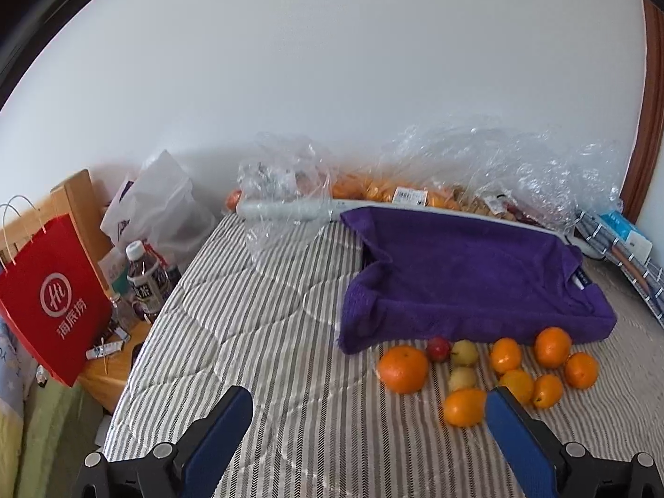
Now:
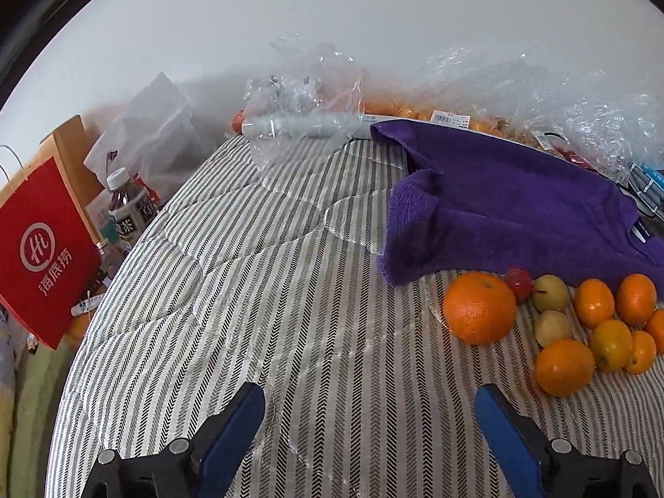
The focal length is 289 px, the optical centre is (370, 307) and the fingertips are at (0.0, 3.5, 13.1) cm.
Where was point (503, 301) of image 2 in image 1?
[417, 365]
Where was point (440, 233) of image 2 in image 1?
[380, 318]
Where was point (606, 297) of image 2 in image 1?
[515, 352]
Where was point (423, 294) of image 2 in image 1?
[369, 359]
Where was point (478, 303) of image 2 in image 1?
[398, 368]
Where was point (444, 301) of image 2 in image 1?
[379, 366]
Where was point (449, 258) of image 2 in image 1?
[390, 332]
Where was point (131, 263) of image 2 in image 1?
[160, 330]
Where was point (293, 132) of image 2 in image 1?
[279, 223]
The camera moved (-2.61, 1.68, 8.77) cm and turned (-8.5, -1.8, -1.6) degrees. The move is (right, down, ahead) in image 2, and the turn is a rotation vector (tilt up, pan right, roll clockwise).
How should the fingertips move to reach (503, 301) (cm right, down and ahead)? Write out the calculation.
Match in image 1: (417, 365)
Lens distortion: too large to triangulate
Depth ≈ 13.8 cm
Right of the camera ≈ 6.9 cm
Down from the camera ≈ -0.3 cm
Offset = (right, down, depth) − fingertips = (6.9, -0.3, 13.8) − (0.0, 3.5, 13.1) = (6.9, -3.8, 0.7) cm
Between the fingers? no
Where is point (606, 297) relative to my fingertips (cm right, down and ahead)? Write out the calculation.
Match in image 1: (515, 352)
Lens distortion: too large to triangulate
Depth ≈ 15.0 cm
Right of the camera ≈ 16.4 cm
Down from the camera ≈ -0.7 cm
Offset = (right, down, depth) − fingertips = (16.4, -0.7, 15.0) − (0.0, 3.5, 13.1) = (16.4, -4.2, 1.9) cm
Between the fingers? no
